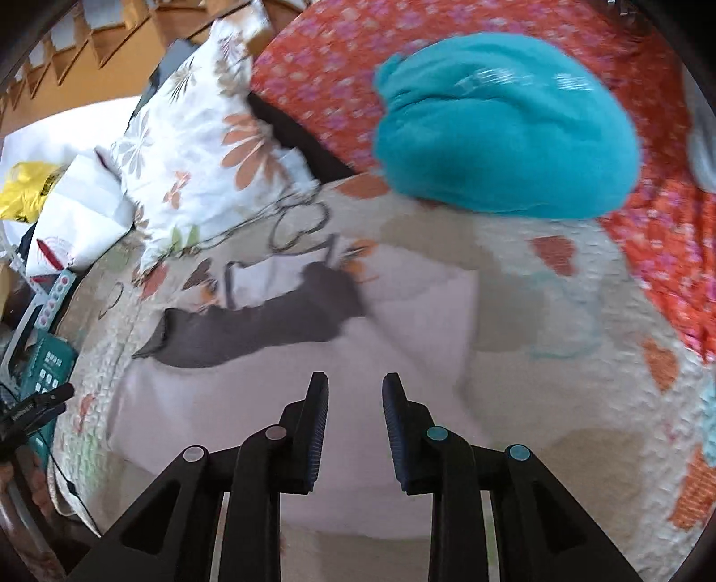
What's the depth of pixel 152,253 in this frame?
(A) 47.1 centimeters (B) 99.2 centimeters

A

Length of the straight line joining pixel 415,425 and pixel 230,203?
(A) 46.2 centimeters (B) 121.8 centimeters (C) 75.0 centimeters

A

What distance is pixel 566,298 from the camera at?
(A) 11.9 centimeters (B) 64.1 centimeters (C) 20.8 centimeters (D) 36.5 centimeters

C

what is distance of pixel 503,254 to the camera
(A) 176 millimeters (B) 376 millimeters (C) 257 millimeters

C

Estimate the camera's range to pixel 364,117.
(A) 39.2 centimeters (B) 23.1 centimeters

A

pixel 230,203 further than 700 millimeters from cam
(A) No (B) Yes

A

